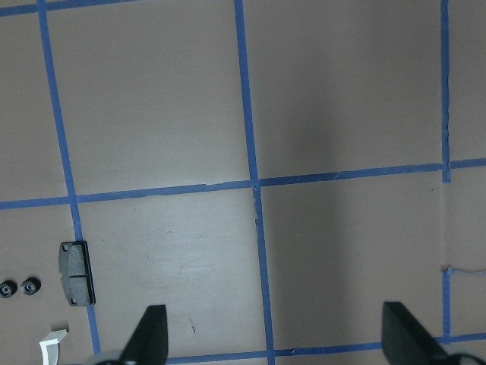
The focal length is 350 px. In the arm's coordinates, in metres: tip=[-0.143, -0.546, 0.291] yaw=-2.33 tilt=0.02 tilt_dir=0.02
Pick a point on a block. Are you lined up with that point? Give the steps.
Block: at (78, 272)
Going straight down, the gripper lands at: (259, 205)
Offset right in the picture ~ -0.240 m
Offset up in the picture ~ -0.084 m
Picture right, in the arm's axes = (cos(yaw), sin(yaw)) = (cos(-2.33), sin(-2.33)) = (-0.688, -0.725)
Picture up, in the arm's axes = (-sin(yaw), cos(yaw)) = (0.725, -0.688)
Move = offset right * picture right + offset up * picture up = -0.240 * (-0.688, -0.725) + (-0.084) * (0.725, -0.688) = (0.104, 0.232) m
New position = tip + move = (-0.143, -0.546) + (0.104, 0.232) = (-0.039, -0.314) m
Length of the move = sqrt(0.104**2 + 0.232**2) = 0.254 m
Lined up (within 0.02 m)? 0.254 >= 0.02, so no
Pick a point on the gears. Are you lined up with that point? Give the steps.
Gears: at (30, 286)
Going straight down, the gripper lands at: (259, 205)
Offset right in the picture ~ -0.312 m
Offset up in the picture ~ -0.106 m
Picture right, in the arm's axes = (cos(yaw), sin(yaw)) = (cos(-2.33), sin(-2.33)) = (-0.688, -0.725)
Picture up, in the arm's axes = (-sin(yaw), cos(yaw)) = (0.725, -0.688)
Move = offset right * picture right + offset up * picture up = -0.312 * (-0.688, -0.725) + (-0.106) * (0.725, -0.688) = (0.138, 0.299) m
New position = tip + move = (-0.143, -0.546) + (0.138, 0.299) = (-0.005, -0.247) m
Length of the move = sqrt(0.138**2 + 0.299**2) = 0.329 m
Lined up (within 0.02 m)? 0.329 >= 0.02, so no
